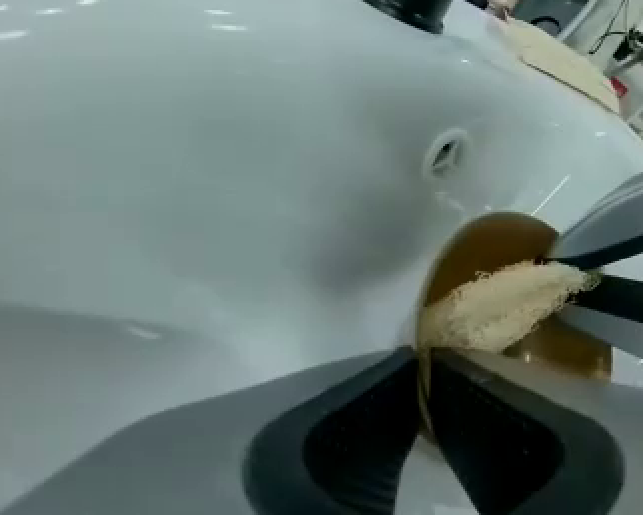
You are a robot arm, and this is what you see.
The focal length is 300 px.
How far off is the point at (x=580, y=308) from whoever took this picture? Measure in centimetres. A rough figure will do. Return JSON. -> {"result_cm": 10}
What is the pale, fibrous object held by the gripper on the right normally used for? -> It is normally used for scrubbing and cleaning surfaces.
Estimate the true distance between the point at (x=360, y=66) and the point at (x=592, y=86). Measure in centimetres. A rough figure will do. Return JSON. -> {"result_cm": 28}
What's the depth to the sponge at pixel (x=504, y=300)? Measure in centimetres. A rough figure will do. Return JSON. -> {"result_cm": 11}
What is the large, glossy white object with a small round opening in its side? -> A sink basin
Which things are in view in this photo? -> A white sink, a brown cup-like container, a pale fibrous sponge, and grey and black gripper jaws are in view.
